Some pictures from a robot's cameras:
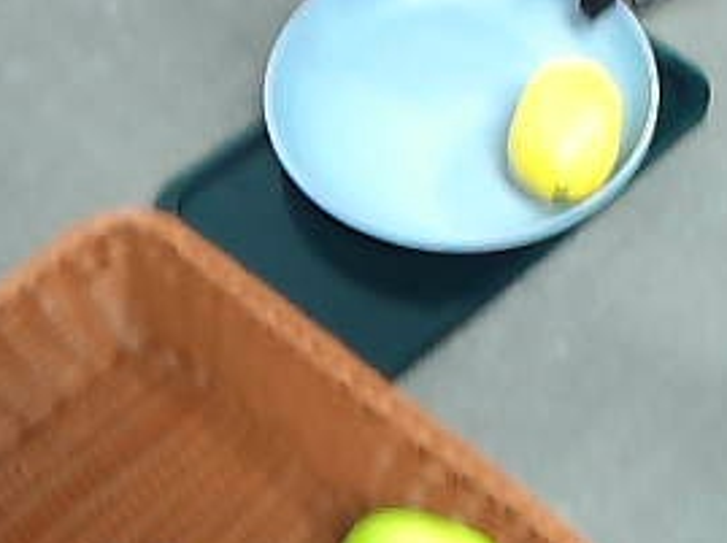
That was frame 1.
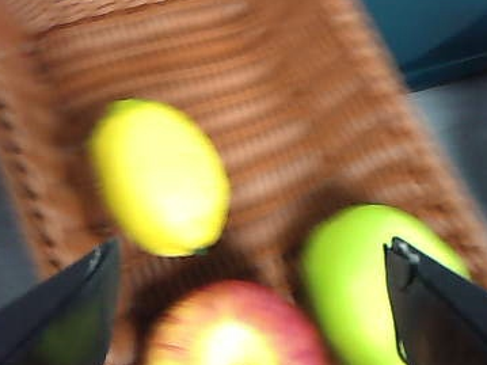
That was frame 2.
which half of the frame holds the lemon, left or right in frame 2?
Left.

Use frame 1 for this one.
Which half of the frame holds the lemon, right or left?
Right.

